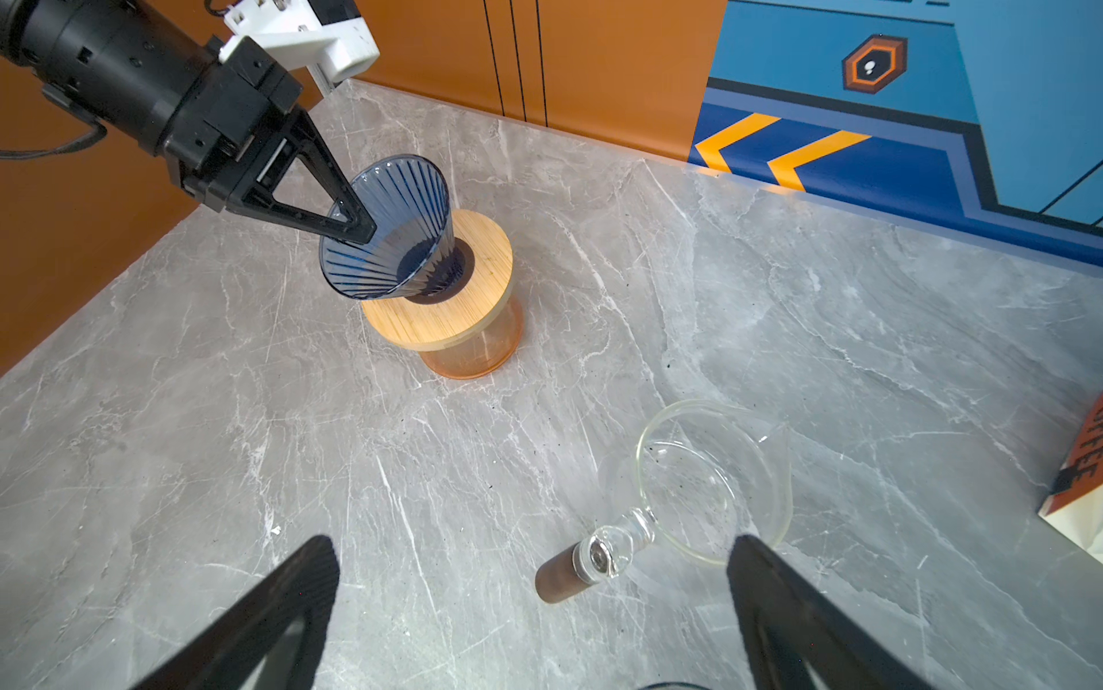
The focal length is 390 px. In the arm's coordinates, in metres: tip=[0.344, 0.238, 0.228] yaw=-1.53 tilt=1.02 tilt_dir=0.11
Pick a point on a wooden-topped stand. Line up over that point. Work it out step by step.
Wooden-topped stand: pixel (461, 326)
Where the gripper would land: (563, 570)
Gap right in the image: about -0.064 m
Gap up in the image: about 0.141 m
Image right, in the arm's axes = (cos(yaw), sin(yaw)) = (cos(-1.53), sin(-1.53)) = (0.041, -0.999)
Image up, in the arm's axes = (-sin(yaw), cos(yaw)) = (0.999, 0.041)
Move = gap right * image right + gap up * image up = -0.064 * (0.041, -0.999) + 0.141 * (0.999, 0.041) = (0.138, 0.070) m
Goal = tip + move = (0.344, 0.238) + (0.138, 0.070) = (0.482, 0.308) m
Distance to move = sqrt(0.138^2 + 0.070^2) = 0.155 m
Lined up before the move (within 0.02 m)? 0.155 >= 0.02, so no
